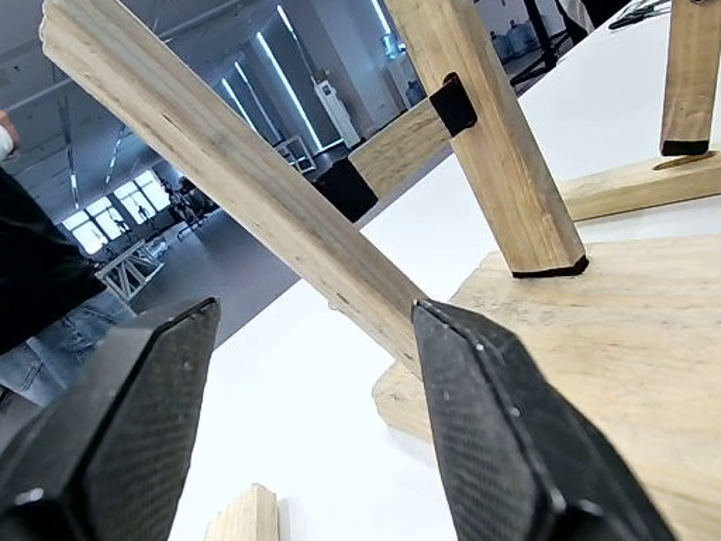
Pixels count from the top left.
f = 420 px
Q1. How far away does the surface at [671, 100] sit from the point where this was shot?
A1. About 10.7 in.

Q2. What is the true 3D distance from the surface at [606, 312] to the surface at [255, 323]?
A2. About 14.3 in.

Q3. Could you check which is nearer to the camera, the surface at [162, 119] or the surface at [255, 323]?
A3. The surface at [162, 119].

